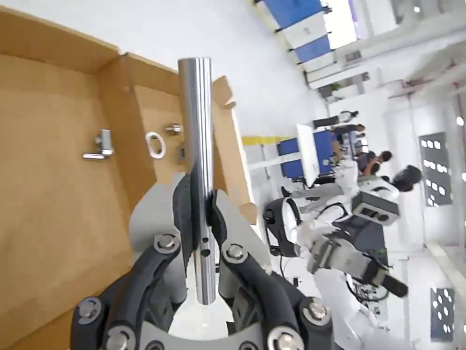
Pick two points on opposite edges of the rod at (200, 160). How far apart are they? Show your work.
Actual span ≈ 14.4 cm
Edge pixels: (194, 57), (210, 303)
Span in the image = √((210 - 194)² + (303 - 57)²) = 247 px
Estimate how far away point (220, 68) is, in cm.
231.1
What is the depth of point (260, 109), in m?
3.238
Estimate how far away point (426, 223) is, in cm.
537.0
